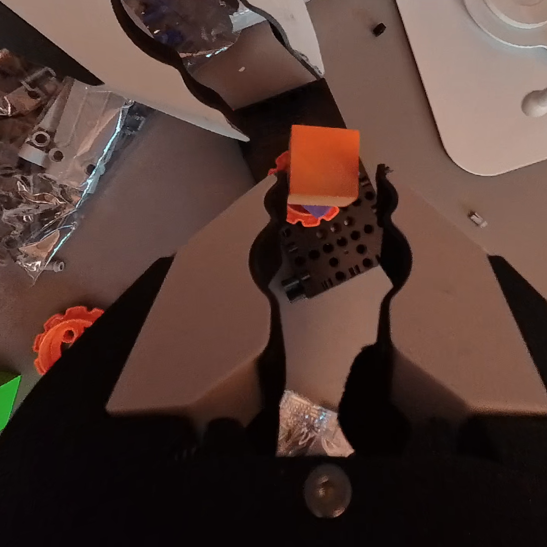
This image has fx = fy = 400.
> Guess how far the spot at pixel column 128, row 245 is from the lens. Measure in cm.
22.9 centimeters
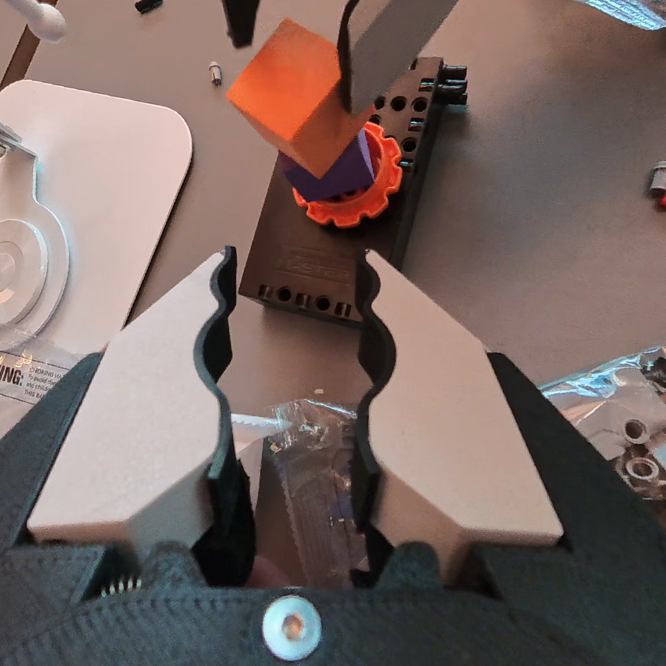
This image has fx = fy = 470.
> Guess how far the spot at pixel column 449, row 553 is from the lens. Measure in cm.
6.7 centimeters
